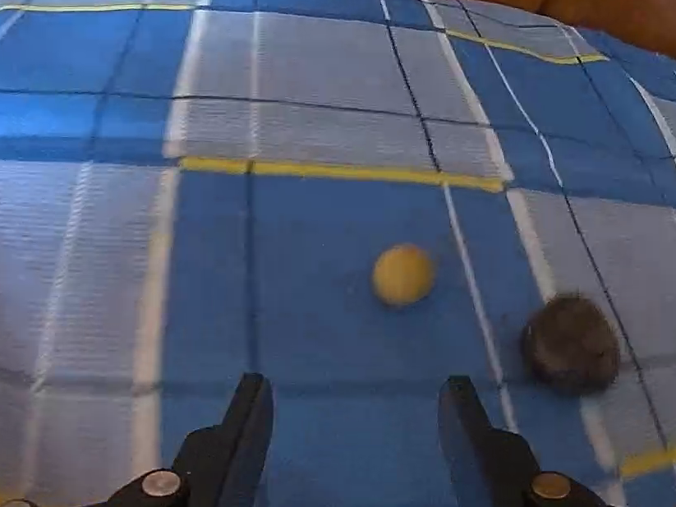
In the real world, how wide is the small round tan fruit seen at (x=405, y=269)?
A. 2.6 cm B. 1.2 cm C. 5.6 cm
A. 2.6 cm
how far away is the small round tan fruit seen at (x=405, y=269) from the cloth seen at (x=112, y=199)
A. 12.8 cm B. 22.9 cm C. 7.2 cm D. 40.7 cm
A. 12.8 cm
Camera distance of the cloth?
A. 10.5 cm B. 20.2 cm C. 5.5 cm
B. 20.2 cm
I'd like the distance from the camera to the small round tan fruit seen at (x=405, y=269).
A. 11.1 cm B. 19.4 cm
B. 19.4 cm
